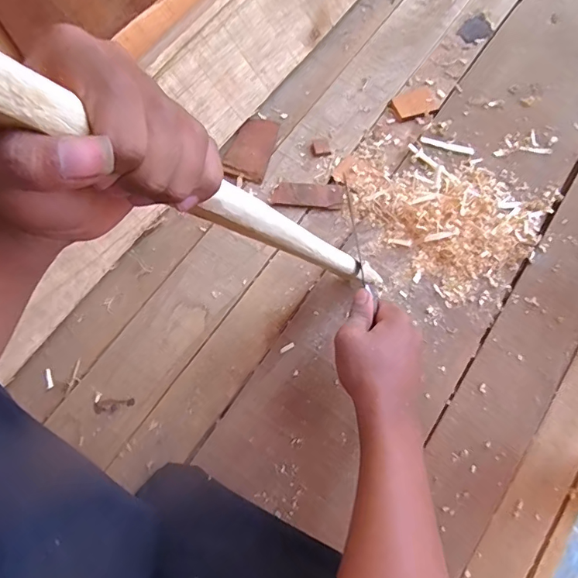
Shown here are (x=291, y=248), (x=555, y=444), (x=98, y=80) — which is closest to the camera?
(x=98, y=80)

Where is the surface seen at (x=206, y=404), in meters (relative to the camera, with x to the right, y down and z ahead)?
(-0.092, 0.129, 0.499)

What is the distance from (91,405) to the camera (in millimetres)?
496

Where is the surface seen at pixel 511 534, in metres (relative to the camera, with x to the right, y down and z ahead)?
(0.227, 0.251, 0.457)

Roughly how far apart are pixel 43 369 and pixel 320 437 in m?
0.317

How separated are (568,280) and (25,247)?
57.4cm

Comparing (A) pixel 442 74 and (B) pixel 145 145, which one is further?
(A) pixel 442 74

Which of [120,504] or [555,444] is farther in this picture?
[555,444]

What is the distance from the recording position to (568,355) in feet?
1.691

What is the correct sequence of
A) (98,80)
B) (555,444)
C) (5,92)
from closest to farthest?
(5,92)
(98,80)
(555,444)

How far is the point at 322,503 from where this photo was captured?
0.467 m

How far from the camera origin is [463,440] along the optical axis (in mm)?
486

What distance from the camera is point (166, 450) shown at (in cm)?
48.6

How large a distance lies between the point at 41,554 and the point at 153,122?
12.37 inches

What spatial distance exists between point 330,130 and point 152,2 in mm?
270

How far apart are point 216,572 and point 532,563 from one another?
0.320 m

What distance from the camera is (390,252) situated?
0.555 metres

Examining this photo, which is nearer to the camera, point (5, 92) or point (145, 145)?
point (5, 92)

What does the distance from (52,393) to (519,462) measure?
51.4 cm

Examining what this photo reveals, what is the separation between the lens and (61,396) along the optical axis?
49.7cm

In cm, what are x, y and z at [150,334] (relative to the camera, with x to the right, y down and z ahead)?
(-16.0, 5.3, 51.9)

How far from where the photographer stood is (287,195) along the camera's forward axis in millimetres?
576

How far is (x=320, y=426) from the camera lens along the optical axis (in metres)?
0.485
